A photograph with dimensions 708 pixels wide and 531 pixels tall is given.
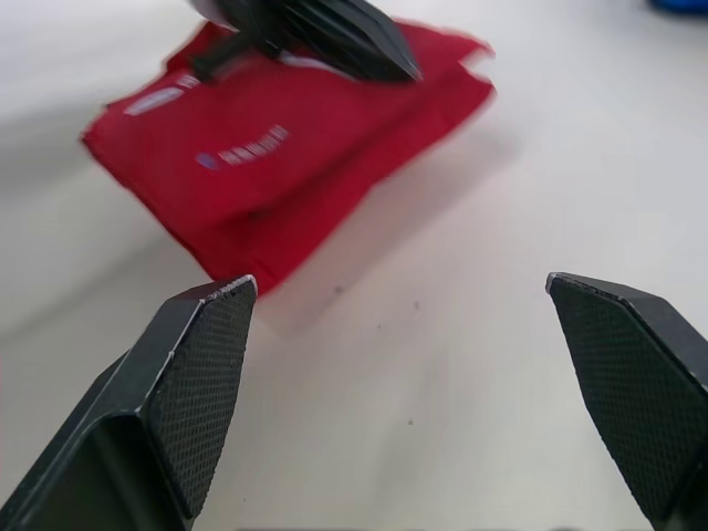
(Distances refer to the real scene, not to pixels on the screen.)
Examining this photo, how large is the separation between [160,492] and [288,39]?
0.711ft

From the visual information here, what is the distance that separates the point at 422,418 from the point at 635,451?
10.2 centimetres

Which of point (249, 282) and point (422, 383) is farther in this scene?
point (422, 383)

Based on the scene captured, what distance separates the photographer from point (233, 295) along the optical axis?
8.9 cm

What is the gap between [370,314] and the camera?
19.9 cm

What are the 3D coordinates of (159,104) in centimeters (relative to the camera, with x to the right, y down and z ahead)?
(-9.8, -8.1, 21.4)

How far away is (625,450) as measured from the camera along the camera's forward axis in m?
0.073

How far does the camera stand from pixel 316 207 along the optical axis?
0.189m

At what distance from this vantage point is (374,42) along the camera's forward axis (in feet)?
0.653

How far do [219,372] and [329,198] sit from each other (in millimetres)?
125

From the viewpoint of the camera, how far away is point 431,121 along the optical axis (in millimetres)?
214

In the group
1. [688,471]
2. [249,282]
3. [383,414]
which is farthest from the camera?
[383,414]

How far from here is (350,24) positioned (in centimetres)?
20.2

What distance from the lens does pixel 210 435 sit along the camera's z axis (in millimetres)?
72

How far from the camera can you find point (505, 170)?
0.251 meters

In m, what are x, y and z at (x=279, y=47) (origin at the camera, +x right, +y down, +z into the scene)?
(-0.039, -0.113, 0.219)

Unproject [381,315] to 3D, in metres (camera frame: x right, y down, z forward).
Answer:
(0.012, 0.023, 0.198)

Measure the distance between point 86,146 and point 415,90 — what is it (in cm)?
16.3

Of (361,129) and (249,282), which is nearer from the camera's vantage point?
(249,282)

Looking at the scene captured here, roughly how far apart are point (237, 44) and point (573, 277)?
0.197 m

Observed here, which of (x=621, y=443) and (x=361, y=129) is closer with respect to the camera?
(x=621, y=443)

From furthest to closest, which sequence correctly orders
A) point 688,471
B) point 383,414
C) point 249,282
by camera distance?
point 383,414
point 249,282
point 688,471

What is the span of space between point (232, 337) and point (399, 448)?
9.9 centimetres
